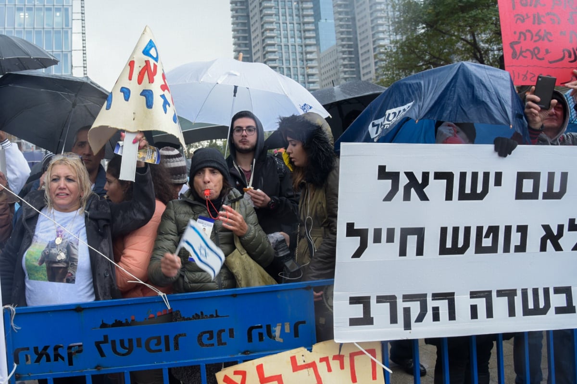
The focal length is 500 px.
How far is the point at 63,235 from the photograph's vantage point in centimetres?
282

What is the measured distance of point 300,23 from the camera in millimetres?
53281

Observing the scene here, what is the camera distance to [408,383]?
4.16m

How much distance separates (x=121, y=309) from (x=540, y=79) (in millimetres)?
2606

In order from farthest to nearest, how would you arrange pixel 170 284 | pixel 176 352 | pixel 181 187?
pixel 181 187
pixel 170 284
pixel 176 352

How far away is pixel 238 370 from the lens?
2.53m

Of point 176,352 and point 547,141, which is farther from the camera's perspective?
point 547,141

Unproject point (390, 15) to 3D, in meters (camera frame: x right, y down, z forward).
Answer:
(4.28, -7.40, 21.05)

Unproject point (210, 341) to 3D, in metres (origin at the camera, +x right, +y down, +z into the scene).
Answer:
(-0.39, 0.74, 2.51)

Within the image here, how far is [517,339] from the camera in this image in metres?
3.46

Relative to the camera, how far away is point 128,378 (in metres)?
2.46

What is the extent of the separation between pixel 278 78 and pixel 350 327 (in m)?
2.67

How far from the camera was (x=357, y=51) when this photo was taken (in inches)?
1657

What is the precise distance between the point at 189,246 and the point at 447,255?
4.33 feet

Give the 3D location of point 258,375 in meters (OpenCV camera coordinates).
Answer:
(-0.15, 0.92, 2.51)

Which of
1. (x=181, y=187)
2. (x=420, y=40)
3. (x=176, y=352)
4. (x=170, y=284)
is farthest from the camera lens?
(x=420, y=40)

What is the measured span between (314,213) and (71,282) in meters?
1.56

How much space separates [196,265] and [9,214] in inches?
67.5

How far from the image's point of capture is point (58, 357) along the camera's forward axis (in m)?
2.43

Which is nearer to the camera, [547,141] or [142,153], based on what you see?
[142,153]

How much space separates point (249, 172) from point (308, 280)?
1346 millimetres

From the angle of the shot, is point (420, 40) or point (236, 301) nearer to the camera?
point (236, 301)

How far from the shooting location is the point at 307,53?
64625 mm
